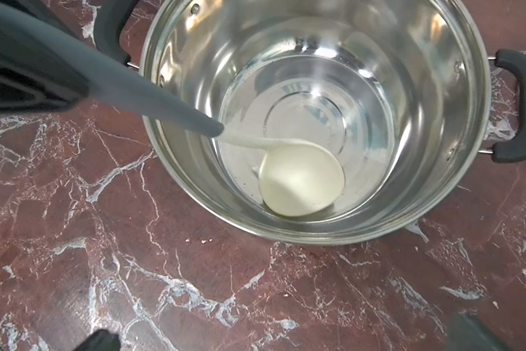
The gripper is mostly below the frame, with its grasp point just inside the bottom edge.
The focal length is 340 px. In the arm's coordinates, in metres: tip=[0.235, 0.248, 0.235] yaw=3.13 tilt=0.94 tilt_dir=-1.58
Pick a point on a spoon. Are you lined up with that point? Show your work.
Spoon: at (302, 173)
Spot straight below the gripper: (283, 328)
Gap right in the picture: about 0.016 m
Gap up in the picture: about 0.115 m
Picture right, in the arm's axes = (cos(yaw), sin(yaw)) = (cos(3.13), sin(3.13)) = (-1.000, 0.012)
Picture up, in the arm's axes = (-sin(yaw), cos(yaw)) = (-0.012, -1.000)
Move = gap right * picture right + gap up * picture up = 0.016 * (-1.000, 0.012) + 0.115 * (-0.012, -1.000) = (-0.017, -0.115) m
Goal = tip + move = (0.235, 0.248) + (-0.017, -0.115) = (0.218, 0.133) m
Distance to move = sqrt((-0.017)^2 + (-0.115)^2) = 0.116 m
Lined up (within 0.02 m)? 0.116 >= 0.02, so no
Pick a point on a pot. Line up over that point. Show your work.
Pot: at (312, 37)
Spot straight below the gripper: (283, 328)
Gap right in the picture: about 0.030 m
Gap up in the picture: about 0.260 m
Picture right, in the arm's axes = (cos(yaw), sin(yaw)) = (cos(3.13), sin(3.13)) = (-1.000, 0.012)
Picture up, in the arm's axes = (-sin(yaw), cos(yaw)) = (-0.012, -1.000)
Move = gap right * picture right + gap up * picture up = 0.030 * (-1.000, 0.012) + 0.260 * (-0.012, -1.000) = (-0.033, -0.260) m
Goal = tip + move = (0.235, 0.248) + (-0.033, -0.260) = (0.202, -0.012) m
Distance to move = sqrt((-0.033)^2 + (-0.260)^2) = 0.262 m
Lined up before moving (within 0.02 m)? 0.262 >= 0.02, so no
